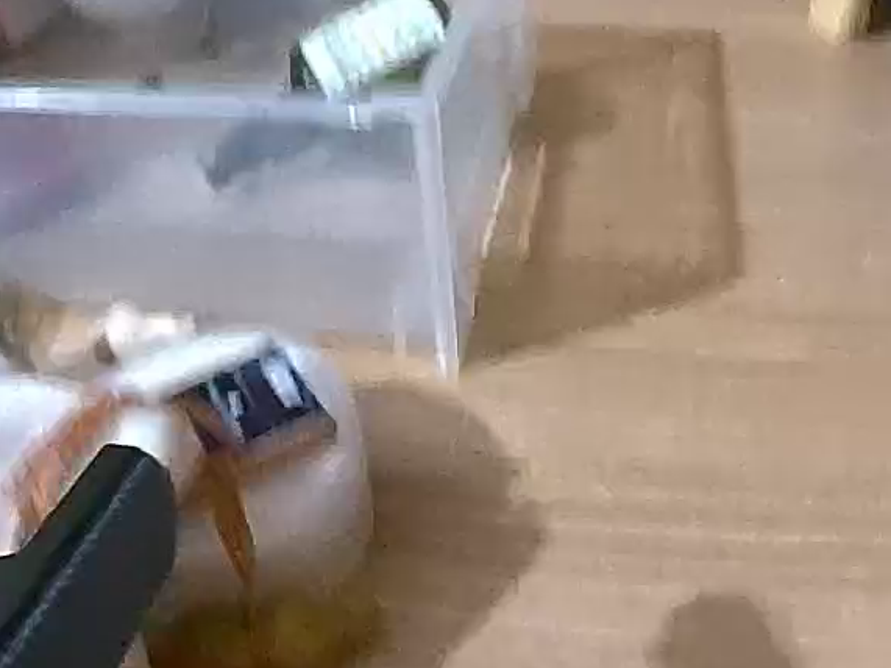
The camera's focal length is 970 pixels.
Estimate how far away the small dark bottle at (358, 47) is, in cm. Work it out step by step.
Actual size ≈ 5.2 cm
Edges: (294, 80), (445, 4)
Size in the image = √((445 - 294)² + (80 - 4)²) = 169 px
Distance = focal length · actual size / size in the image = 970 · 5.2 / 169 = 29.8 cm
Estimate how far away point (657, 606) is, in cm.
18.5
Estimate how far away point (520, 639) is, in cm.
17.9
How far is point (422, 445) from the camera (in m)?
0.22
